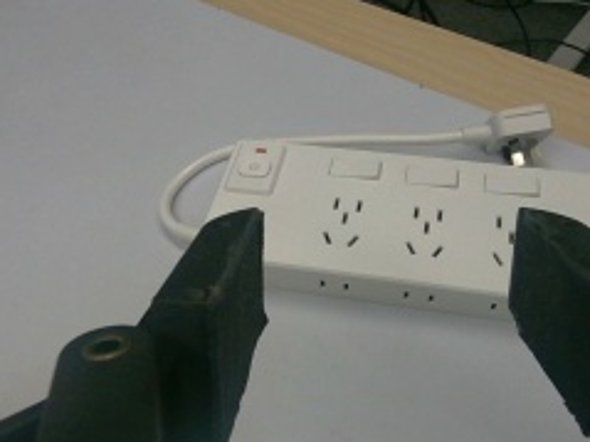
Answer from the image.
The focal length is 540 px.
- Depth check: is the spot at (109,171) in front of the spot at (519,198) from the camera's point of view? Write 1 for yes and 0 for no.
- 0
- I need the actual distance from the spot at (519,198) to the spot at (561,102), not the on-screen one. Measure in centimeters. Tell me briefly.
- Straight line: 15.3 cm.
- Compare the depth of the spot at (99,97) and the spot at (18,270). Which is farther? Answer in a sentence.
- The spot at (99,97) is farther.
